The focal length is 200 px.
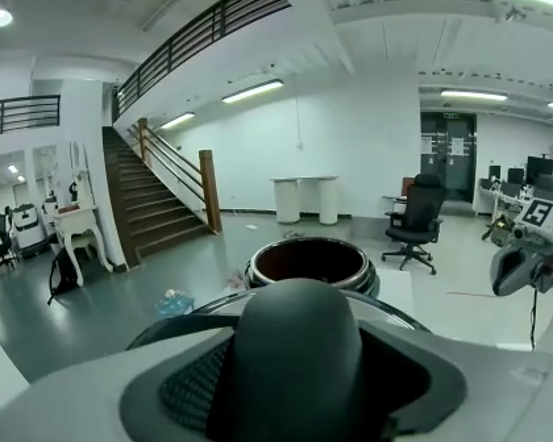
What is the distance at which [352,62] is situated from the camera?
97.40 inches

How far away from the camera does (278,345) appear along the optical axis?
91 mm

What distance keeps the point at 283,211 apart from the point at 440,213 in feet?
13.42

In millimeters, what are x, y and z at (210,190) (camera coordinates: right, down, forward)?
(-1012, -475, 2958)

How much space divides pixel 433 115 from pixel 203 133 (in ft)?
19.09

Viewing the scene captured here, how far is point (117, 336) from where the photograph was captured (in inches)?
40.84

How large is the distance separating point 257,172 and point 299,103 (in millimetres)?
1558

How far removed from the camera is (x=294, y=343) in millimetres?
89

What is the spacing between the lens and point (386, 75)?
2.41 m

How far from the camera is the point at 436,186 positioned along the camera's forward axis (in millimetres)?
1999

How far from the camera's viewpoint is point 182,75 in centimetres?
288.9

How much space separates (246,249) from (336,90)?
2863 millimetres

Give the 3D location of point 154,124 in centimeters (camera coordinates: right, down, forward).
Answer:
(-312.4, -249.0, 445.4)

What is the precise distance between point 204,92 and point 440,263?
192.93 inches

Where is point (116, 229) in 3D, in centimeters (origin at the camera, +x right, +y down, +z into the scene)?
(-174.2, 7.4, 186.1)

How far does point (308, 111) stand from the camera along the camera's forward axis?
318.6 centimetres

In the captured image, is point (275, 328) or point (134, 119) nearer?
point (275, 328)

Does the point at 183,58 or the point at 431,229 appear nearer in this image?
the point at 431,229

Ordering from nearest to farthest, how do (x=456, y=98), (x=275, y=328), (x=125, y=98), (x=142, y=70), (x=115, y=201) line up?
(x=275, y=328), (x=115, y=201), (x=456, y=98), (x=142, y=70), (x=125, y=98)

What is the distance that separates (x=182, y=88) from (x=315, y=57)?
2350mm

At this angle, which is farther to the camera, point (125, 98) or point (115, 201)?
point (125, 98)

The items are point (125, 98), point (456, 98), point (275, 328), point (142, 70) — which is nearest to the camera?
point (275, 328)

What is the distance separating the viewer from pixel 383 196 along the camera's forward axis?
2871 millimetres
